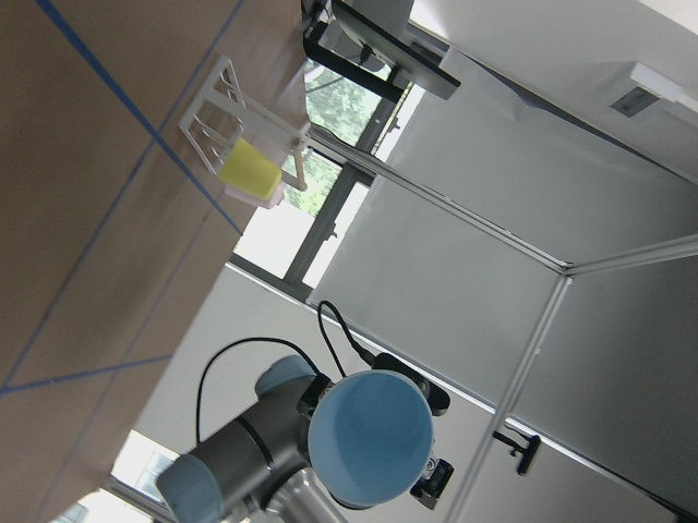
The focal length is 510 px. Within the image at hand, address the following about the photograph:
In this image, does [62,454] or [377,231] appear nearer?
[62,454]

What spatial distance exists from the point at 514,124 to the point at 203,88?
2.545 metres

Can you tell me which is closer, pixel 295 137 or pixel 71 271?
pixel 71 271

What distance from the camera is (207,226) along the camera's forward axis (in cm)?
114.5

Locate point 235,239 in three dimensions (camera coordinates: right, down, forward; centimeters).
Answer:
(-32.6, -7.2, 144.3)

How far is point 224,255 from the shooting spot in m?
1.417

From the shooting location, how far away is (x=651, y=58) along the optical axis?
2292 mm

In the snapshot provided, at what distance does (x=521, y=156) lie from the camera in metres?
2.931

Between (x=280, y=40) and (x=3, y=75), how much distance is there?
646mm

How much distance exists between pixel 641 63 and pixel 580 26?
0.333 meters

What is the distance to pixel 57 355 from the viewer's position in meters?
0.774

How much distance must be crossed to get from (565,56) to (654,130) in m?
0.668

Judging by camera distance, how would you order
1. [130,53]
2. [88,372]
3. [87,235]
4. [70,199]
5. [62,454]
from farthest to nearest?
[62,454]
[88,372]
[87,235]
[70,199]
[130,53]

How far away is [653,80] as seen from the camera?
2.354 meters

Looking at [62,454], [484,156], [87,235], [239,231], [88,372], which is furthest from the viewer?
[484,156]

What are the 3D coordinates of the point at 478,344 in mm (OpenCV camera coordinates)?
(696, 436, 2745)

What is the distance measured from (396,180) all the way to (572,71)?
171.1 centimetres

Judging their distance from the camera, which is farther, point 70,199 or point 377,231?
point 377,231

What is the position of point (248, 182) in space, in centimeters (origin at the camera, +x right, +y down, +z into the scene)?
(-15.7, -12.7, 78.4)

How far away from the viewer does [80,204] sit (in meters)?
0.623

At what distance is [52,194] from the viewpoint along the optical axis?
1.843 feet

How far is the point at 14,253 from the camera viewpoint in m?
0.552

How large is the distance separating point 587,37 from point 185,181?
2.248 meters
